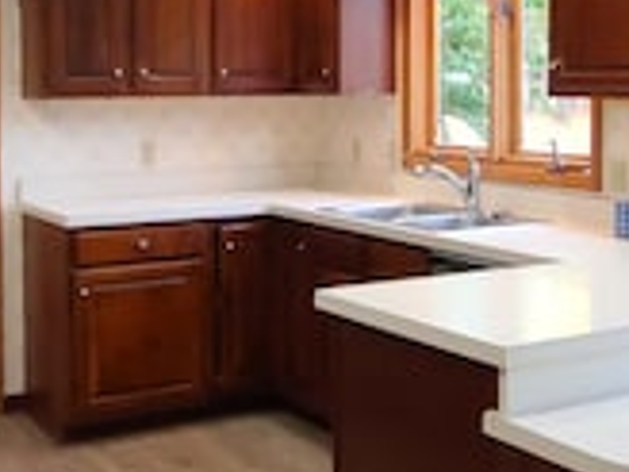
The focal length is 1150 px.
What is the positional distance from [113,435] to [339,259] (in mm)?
1138

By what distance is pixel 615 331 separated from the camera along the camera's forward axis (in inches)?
93.6

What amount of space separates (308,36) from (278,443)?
5.61 feet

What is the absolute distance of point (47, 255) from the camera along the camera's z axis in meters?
4.45

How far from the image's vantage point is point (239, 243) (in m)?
4.60

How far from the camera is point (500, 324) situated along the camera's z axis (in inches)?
94.2

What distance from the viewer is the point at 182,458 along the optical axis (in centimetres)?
428

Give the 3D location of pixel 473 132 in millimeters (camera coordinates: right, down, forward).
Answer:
(636, -423, 4605)

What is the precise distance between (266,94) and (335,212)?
0.84 metres

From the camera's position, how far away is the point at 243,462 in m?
4.23

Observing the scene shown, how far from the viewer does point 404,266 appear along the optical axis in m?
3.85

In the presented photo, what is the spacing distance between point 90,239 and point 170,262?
0.34 metres

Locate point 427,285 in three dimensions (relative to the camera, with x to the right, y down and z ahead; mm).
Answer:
(273, 115, 2819)

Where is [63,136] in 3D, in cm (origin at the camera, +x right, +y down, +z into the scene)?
(-105, -42, 476)

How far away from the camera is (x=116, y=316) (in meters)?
4.37

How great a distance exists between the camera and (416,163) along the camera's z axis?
4829mm

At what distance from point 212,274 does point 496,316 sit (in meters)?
2.25
